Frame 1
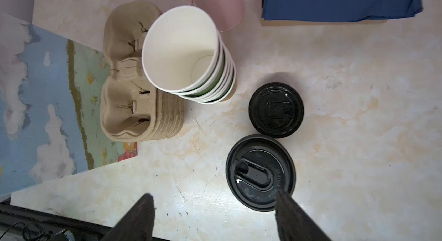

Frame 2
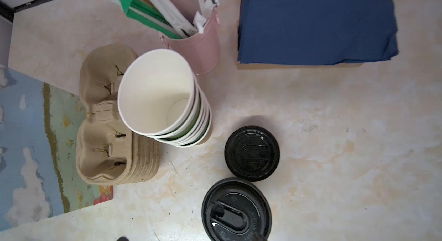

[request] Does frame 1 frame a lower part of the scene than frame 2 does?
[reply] yes
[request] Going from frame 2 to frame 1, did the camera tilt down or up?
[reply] down
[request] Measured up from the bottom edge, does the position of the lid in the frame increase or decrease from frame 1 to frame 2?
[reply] decrease
